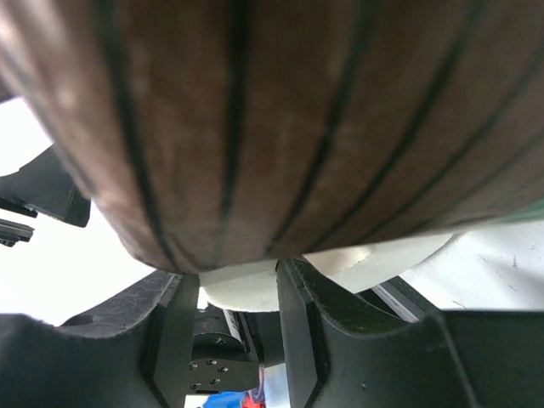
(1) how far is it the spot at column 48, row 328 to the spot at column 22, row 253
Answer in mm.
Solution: That's roughly 579 millimetres.
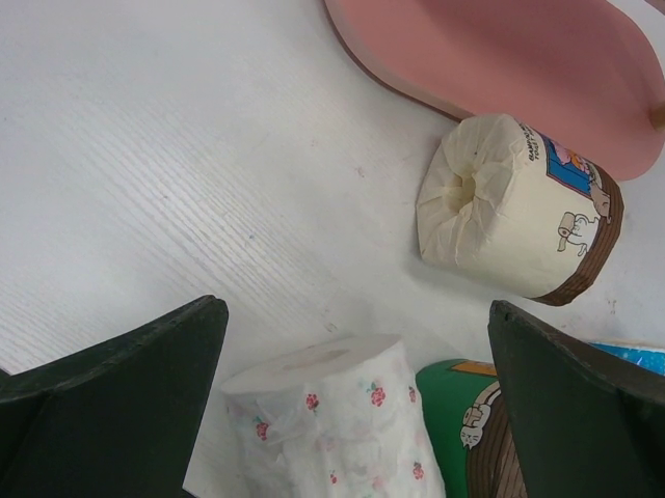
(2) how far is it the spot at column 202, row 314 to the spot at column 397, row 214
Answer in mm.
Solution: That's roughly 245 millimetres.
